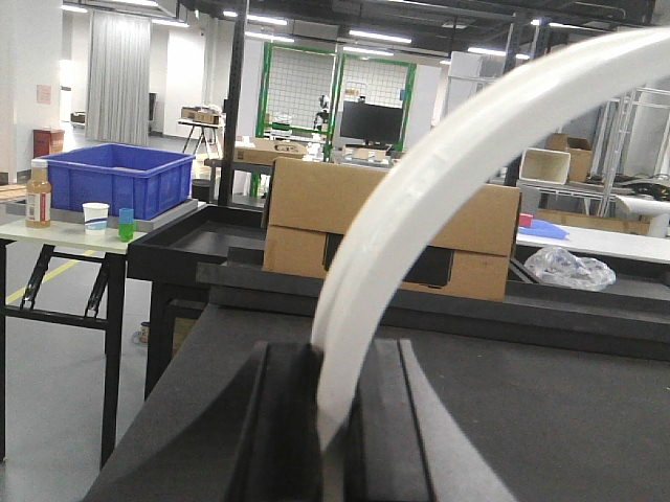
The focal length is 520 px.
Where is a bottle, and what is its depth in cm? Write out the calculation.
Position in the image: (38, 187)
Edges: (38, 227), (40, 159)
Size in pixels = √((40 − 38)² + (227 − 159)²) = 68 px
Physical size ≈ 19.5 cm
Distance = focal length × physical size / size in pixels = 520 × 19.5 / 68 = 149.1 cm
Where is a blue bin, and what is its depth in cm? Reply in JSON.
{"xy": [148, 180], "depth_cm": 157.1}
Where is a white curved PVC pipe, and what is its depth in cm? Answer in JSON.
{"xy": [513, 114], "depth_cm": 8.1}
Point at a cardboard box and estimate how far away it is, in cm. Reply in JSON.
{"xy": [317, 198], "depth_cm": 100.2}
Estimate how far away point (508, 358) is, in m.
0.908
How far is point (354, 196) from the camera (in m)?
1.004
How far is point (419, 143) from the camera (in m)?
0.092
